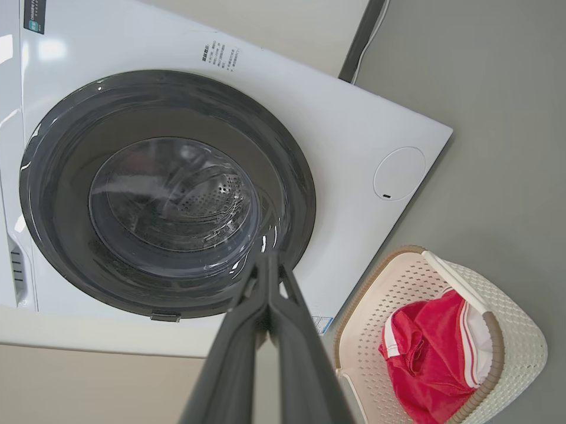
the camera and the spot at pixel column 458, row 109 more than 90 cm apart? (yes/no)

no

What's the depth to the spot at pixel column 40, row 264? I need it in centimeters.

approx. 53.4 cm

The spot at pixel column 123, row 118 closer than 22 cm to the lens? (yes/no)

no

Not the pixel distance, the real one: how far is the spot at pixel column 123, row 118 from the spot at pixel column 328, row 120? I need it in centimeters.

approx. 32.8 cm

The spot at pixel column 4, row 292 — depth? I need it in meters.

approx. 0.551 m

